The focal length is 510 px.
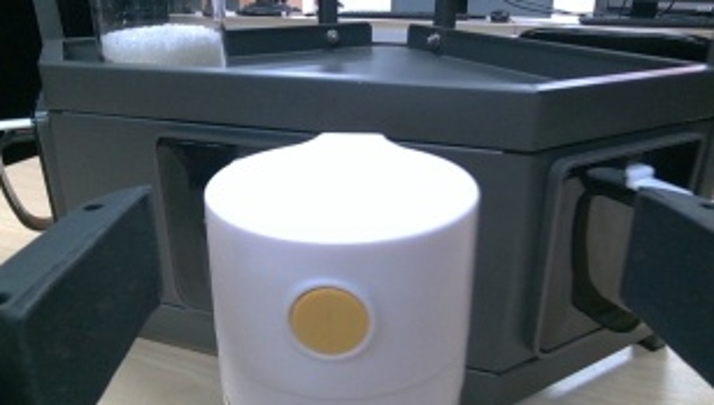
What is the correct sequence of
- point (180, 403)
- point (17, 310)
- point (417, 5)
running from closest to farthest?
1. point (17, 310)
2. point (180, 403)
3. point (417, 5)

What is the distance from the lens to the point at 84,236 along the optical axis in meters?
0.073

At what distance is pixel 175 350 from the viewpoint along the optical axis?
0.239 meters

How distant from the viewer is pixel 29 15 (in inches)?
56.60

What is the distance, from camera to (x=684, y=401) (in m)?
0.208

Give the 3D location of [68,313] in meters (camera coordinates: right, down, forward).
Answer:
(-0.038, 0.015, 0.066)

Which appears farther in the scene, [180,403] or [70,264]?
[180,403]

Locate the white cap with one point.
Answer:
(343,271)

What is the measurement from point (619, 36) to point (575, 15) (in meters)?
1.061

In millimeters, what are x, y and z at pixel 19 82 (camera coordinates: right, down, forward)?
(-1005, -357, 1457)

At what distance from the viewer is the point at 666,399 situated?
20.9 cm

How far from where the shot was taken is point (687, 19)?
149.9 cm

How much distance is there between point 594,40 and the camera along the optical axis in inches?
31.60

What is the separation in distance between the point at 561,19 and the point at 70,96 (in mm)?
1766

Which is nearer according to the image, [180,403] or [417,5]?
[180,403]

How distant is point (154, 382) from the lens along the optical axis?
8.60 inches
